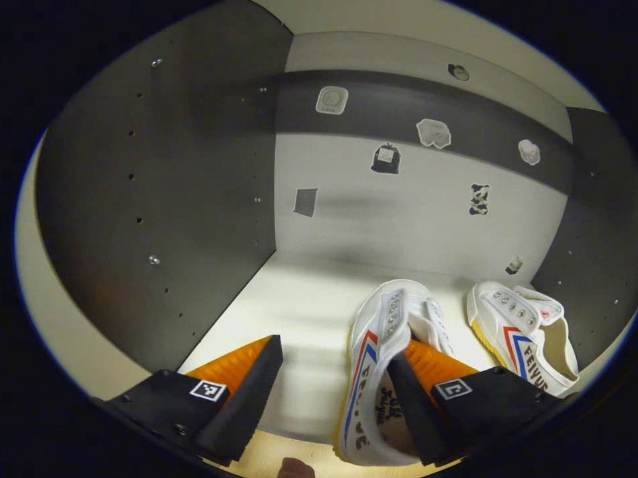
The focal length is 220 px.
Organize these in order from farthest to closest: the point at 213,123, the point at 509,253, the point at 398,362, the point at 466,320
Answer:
the point at 509,253 → the point at 466,320 → the point at 213,123 → the point at 398,362

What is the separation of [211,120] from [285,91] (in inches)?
5.85

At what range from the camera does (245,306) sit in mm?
225

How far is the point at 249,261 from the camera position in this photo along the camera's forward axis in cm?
26.3

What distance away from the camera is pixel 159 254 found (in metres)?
0.120

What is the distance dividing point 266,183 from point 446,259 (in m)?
0.299

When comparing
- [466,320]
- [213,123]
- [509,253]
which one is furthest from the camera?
[509,253]

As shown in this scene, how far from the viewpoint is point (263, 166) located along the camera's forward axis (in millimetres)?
251

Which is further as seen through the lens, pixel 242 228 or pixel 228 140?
pixel 242 228

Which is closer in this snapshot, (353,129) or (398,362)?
(398,362)

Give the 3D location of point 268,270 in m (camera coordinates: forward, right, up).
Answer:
(0.299, -0.073, -0.052)

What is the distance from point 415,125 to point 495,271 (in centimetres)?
30.5

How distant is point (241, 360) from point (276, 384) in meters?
0.065

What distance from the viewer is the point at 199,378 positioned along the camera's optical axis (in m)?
0.071

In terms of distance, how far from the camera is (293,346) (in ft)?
0.580

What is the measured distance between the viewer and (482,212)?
24.0cm

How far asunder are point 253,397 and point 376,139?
298 mm

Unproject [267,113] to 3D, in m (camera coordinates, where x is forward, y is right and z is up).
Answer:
(0.218, -0.067, 0.180)

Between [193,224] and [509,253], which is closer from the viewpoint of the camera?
[193,224]

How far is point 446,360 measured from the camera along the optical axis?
8.5cm

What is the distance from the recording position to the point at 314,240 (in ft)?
1.082

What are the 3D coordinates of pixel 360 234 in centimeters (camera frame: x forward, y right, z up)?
(30.7, 6.1, 0.7)

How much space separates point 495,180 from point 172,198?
365 millimetres
